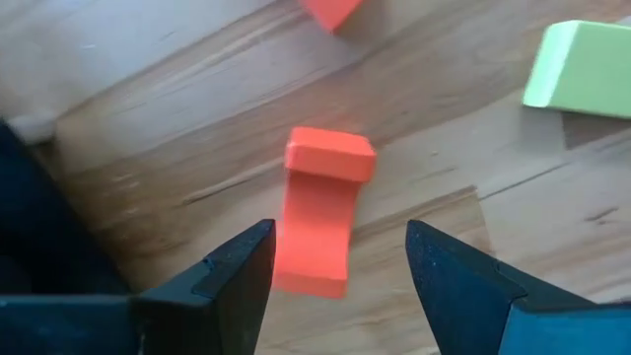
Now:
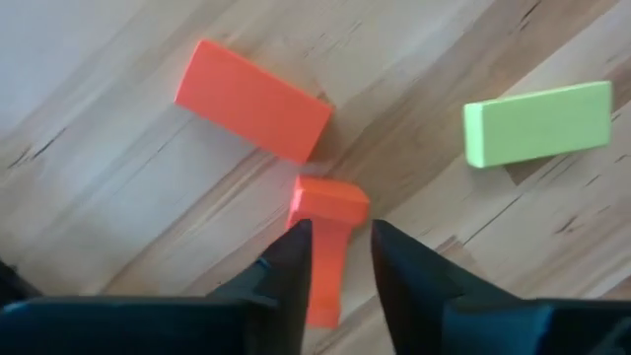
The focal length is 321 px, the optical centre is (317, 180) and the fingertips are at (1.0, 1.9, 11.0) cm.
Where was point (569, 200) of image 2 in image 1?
[618, 187]
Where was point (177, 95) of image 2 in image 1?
out of view
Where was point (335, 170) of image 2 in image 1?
[368, 59]
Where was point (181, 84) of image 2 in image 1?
out of view
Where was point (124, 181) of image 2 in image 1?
out of view
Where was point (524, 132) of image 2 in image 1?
[612, 77]
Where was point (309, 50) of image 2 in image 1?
out of view
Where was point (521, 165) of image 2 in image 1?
[586, 122]
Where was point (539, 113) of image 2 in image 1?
out of view
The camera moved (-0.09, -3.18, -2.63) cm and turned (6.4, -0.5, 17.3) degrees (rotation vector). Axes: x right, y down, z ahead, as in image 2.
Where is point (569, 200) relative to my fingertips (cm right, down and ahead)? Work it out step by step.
Match in image 1: (618, 187)
Lens distortion: small
With the camera's turn undone = (618, 187) rotated by (-6.4, 0.5, -17.3) degrees = (615, 132)
Shift in y = 132 − 200 = -68 px
Pixels from centre = 132 − 180 = -48 px
Depth = (focal length × move down − pixels from centre × move ahead) / shift = (321 × (-3.18) − (-48) × (-2.63)) / (-68) = (-1020.78 − 126.24) / (-68) = -1147.02 / (-68) = 16.9 cm
Right of the camera ≈ 13.5 cm
Down from the camera ≈ 1.1 cm
From the fingertips = (right, down, depth) − fingertips = (13.5, 1.1, 16.9) − (1.0, 1.9, 11.0) = (12.5, -0.8, 5.9) cm
Is that point where the fingertips would close? no
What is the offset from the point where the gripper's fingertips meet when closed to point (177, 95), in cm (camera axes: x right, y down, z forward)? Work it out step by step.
Match in image 1: out of view, so can't triangulate
Depth by eye ≈ 13.0 cm
Right of the camera = (x − centre x) × depth / focal length = (177 − 317) × 13.0 / 321 = -5.7 cm
Down from the camera = (y − centre y) × depth / focal length = (95 − 180) × 13.0 / 321 = -3.4 cm
From the fingertips = (right, down, depth) − fingertips = (-5.7, -3.4, 13.0) − (1.0, 1.9, 11.0) = (-6.7, -5.3, 2.0) cm
Is that point where the fingertips would close? no
